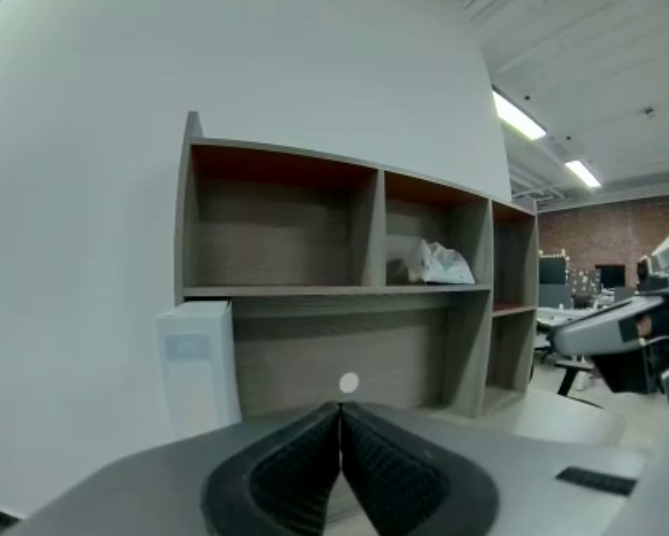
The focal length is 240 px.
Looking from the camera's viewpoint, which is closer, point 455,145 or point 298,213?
point 298,213

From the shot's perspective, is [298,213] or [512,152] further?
[512,152]

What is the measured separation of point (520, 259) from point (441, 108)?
1.744 feet

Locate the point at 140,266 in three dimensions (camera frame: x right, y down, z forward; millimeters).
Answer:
(-361, -8, 382)

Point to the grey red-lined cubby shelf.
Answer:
[295, 300]

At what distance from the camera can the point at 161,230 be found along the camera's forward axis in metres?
0.40

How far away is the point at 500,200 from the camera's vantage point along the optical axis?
1.775 ft

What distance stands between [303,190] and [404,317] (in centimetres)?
37.9

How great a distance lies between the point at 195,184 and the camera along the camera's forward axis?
358mm

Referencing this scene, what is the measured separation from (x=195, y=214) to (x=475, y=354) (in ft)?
2.24

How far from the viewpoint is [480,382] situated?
20.29 inches

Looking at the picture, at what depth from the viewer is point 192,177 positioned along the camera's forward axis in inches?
13.03

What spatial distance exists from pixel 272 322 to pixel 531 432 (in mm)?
658

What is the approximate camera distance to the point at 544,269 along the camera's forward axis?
85.88 inches

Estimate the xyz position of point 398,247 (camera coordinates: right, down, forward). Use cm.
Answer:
(15.3, -5.1, 57.7)

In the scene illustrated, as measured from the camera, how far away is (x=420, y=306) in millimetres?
584

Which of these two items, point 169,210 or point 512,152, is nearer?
point 169,210

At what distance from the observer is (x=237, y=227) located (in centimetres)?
44.3
